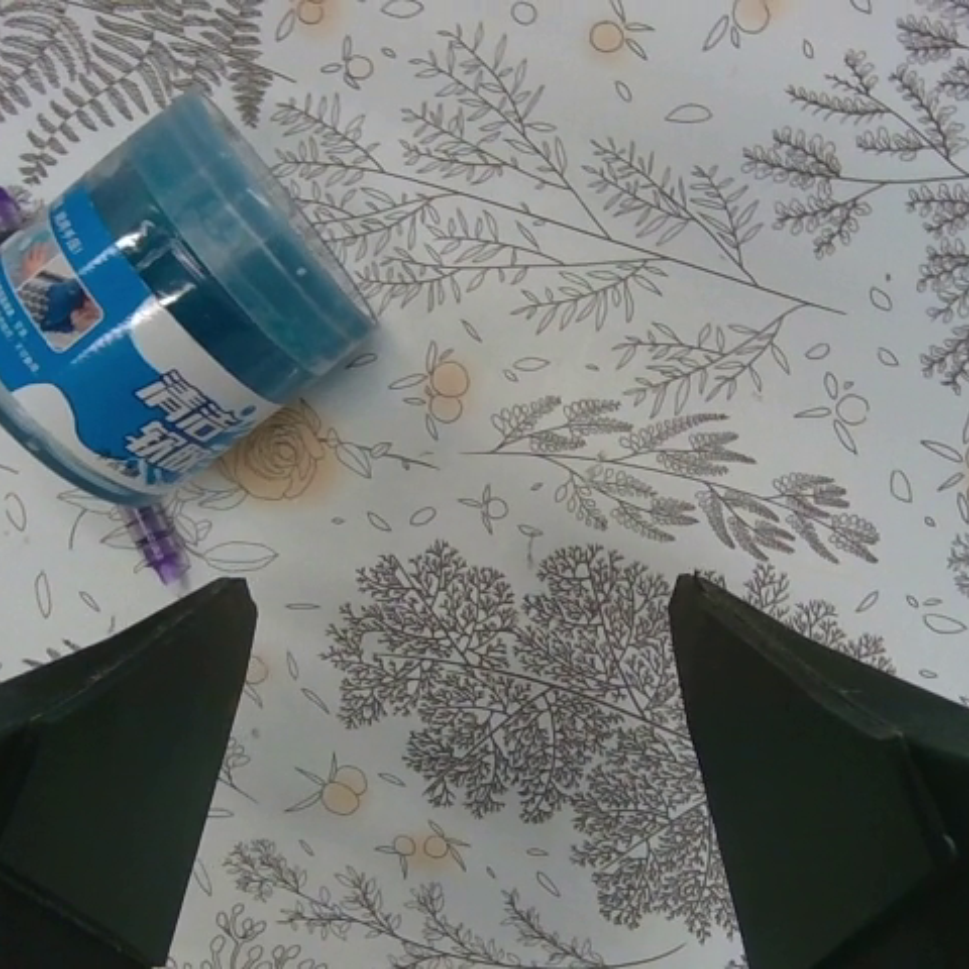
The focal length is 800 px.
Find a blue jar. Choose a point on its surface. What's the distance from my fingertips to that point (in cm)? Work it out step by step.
Where the fingertips would meet: pixel (459, 595), depth: about 14.9 cm
Blue jar: pixel (172, 301), depth: about 15.2 cm
Ahead = object depth - fingertip depth = 15.2 - 14.9 = 0.3 cm
Right of the fingertips: about -5.5 cm
Down from the fingertips: about -5.6 cm
Straight-line distance = sqrt(ahead^2 + right^2 + down^2) = sqrt(0.3^2 + (-5.5)^2 + (-5.6)^2) = 7.9 cm
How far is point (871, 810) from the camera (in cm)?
7.6
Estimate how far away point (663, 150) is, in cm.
20.5
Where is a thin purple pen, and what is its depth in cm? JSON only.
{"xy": [3, 217], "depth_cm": 21.0}
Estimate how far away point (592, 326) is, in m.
0.210
